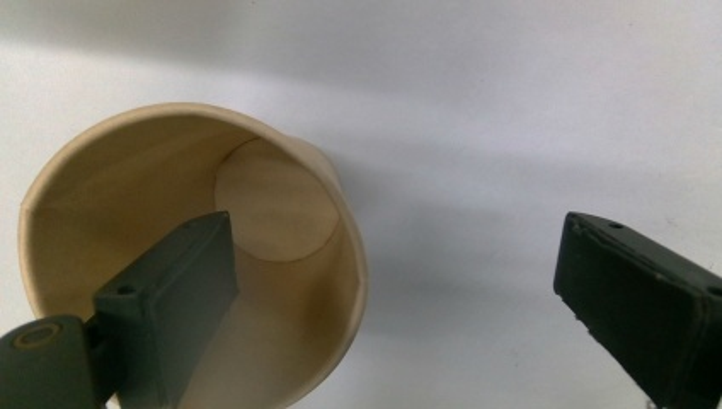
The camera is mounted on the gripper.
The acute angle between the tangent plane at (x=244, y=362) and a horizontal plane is 88°.
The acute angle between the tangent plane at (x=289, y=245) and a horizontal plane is 2°.
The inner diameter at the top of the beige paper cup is 3 in.
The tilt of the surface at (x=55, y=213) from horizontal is 86°.
